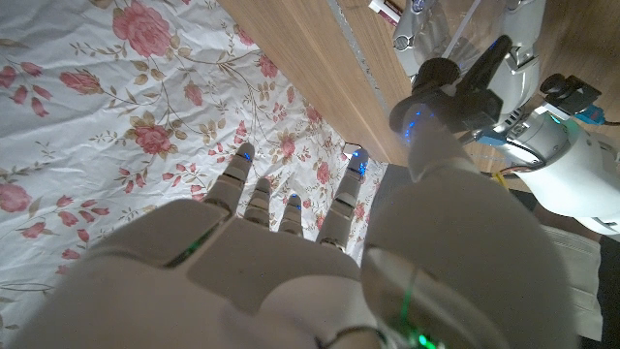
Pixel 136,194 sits 416 mm from the camera.
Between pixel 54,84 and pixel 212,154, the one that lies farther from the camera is pixel 212,154.
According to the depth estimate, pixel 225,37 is 483 mm from the camera.
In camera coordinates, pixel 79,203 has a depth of 370 mm.
